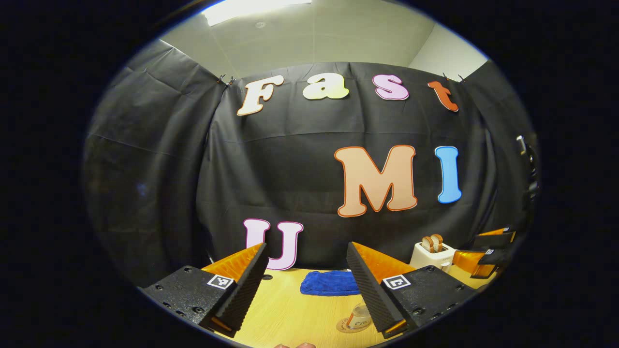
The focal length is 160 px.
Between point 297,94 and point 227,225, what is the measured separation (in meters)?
0.856

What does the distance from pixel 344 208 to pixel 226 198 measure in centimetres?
56.8

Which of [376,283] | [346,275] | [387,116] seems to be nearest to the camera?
[376,283]

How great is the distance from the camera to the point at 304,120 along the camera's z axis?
2.256 feet

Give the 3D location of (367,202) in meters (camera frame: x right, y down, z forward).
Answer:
(0.251, 0.128, 0.624)

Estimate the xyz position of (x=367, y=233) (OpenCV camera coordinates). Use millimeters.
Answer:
(267, 291, 622)

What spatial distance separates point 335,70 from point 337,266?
1.202 m

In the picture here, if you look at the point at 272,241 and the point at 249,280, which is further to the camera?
the point at 272,241

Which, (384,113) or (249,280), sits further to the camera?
(384,113)

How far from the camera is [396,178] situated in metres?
0.592

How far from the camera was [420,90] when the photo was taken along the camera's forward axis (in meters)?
0.568

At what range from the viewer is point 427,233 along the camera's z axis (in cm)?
52.1

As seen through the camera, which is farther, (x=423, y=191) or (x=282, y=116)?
(x=282, y=116)

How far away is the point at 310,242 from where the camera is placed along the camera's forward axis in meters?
0.653

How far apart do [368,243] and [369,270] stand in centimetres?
64.5

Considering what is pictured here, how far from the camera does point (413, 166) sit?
0.578m

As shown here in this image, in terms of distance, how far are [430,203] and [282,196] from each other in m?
0.687

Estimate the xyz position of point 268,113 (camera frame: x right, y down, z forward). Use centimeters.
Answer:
(-20.7, -36.5, 70.7)

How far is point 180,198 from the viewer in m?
0.544

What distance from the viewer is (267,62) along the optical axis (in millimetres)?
748

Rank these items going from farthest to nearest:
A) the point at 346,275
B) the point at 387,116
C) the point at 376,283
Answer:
1. the point at 387,116
2. the point at 346,275
3. the point at 376,283

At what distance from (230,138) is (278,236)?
1.982ft

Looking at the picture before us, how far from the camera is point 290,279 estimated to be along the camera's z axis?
554 mm
